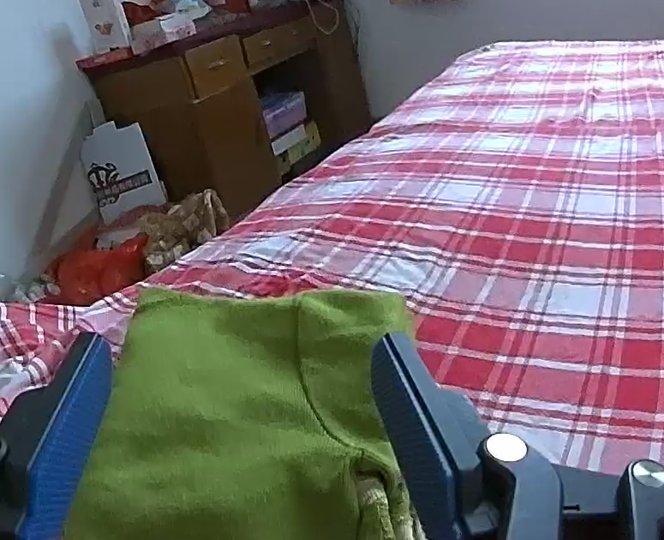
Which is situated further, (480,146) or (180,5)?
(180,5)

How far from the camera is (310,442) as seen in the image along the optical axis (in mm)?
285

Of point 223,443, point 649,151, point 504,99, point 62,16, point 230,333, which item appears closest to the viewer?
point 223,443

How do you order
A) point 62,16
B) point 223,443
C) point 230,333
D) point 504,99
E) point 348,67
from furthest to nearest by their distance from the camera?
1. point 348,67
2. point 62,16
3. point 504,99
4. point 230,333
5. point 223,443

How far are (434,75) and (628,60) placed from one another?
1418mm

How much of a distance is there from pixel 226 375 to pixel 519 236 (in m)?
0.319

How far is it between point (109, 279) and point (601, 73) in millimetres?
1534

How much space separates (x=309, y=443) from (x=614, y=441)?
0.627 feet

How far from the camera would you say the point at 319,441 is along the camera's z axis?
0.286m

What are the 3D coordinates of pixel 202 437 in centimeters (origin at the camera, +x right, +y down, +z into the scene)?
(-7.4, 10.2, 29.9)

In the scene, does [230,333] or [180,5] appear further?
[180,5]

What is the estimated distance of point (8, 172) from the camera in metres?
1.603

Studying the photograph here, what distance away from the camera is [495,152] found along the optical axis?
68.7 cm

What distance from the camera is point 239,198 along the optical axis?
1.869m

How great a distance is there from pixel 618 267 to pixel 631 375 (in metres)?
0.134

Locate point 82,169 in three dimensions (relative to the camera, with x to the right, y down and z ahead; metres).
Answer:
(-0.969, -0.384, 1.860)

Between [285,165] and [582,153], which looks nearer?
[582,153]

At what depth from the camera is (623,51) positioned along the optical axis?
105.7cm

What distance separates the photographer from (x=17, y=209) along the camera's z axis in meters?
1.657

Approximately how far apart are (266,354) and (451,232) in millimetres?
255

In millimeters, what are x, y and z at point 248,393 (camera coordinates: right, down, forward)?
(-52, 80, 331)

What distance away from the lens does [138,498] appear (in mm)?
260

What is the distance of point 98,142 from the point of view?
1804 mm
